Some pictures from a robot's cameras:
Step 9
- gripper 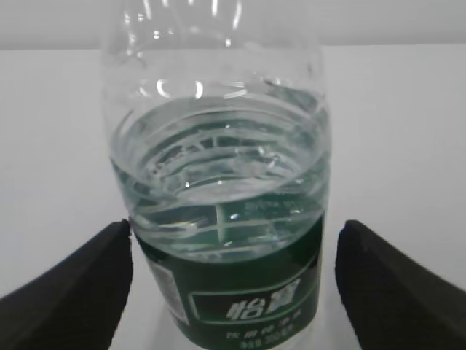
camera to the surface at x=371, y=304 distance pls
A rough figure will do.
Approximately 4 in.
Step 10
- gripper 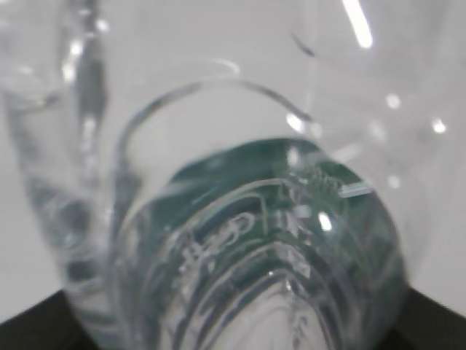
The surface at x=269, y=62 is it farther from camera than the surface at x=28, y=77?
Yes.
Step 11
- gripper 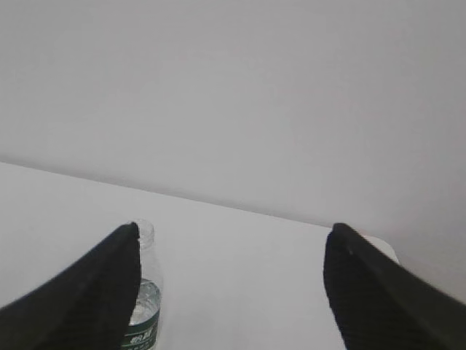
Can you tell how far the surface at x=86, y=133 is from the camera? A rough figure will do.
The depth is 25 in.
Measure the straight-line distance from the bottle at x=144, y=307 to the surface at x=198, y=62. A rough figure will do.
About 14 in.
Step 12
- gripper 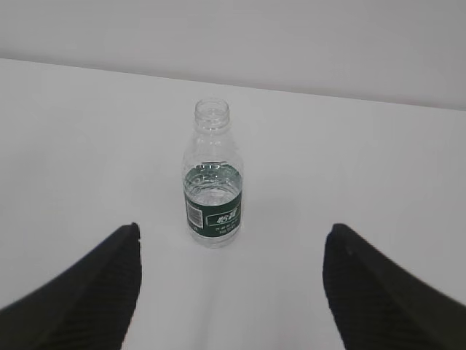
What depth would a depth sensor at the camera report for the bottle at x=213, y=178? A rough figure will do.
Close to 13 in.
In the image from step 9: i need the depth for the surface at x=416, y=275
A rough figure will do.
Close to 3 in.
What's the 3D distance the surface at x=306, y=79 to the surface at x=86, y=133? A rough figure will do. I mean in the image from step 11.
Straight line: 15 in.
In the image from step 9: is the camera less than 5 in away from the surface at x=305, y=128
No.
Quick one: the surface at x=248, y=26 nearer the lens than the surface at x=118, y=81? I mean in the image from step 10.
No.
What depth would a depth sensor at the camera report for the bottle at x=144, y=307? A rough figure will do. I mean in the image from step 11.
Somewhere near 14 in.
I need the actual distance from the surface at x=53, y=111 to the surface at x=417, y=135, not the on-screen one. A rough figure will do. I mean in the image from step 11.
Around 24 in.
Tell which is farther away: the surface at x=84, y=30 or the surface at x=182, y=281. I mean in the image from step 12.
The surface at x=84, y=30, by depth.
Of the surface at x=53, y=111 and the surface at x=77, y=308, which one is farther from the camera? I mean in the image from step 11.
Farther: the surface at x=53, y=111
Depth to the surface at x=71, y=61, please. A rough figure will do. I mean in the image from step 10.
The surface at x=71, y=61 sits about 11 in away.
